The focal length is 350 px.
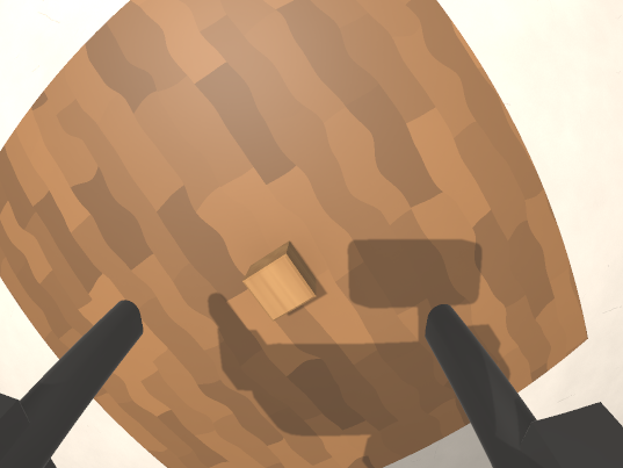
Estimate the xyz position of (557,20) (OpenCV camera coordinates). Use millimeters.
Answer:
(146, -126, 143)

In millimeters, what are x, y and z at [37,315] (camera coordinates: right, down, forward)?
(-195, 57, 190)

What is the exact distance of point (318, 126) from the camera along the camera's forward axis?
0.530ft

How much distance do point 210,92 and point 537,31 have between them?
184mm

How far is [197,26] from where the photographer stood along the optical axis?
149mm

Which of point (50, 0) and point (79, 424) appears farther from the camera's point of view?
point (79, 424)

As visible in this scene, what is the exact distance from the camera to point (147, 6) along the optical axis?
145mm

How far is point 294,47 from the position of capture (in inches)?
5.98

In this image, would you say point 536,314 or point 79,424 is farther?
point 79,424

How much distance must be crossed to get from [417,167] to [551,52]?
0.113 meters

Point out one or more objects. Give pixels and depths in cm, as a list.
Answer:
- cube [281,281]: 15.4 cm

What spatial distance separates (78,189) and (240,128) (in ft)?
0.339

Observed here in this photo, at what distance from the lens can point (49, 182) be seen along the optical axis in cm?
16.7

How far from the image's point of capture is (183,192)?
6.67 inches

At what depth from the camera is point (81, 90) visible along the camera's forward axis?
0.155m

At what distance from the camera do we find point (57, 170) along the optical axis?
0.166m

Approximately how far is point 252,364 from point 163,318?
5.9 cm
